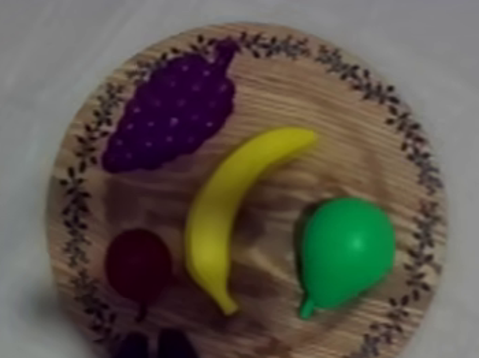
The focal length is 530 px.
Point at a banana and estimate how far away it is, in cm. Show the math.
Position in the image: (208, 223)
Opposite edges: (200, 287), (273, 129)
Span in the image = √((273 − 200)² + (287 − 129)²) = 174 px
True span ≈ 12.4 cm
Depth = focal length × true span / span in the image = 530 × 12.4 / 174 = 37.8 cm
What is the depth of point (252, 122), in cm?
40.2
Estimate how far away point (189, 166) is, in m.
0.403
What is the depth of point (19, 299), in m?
0.406
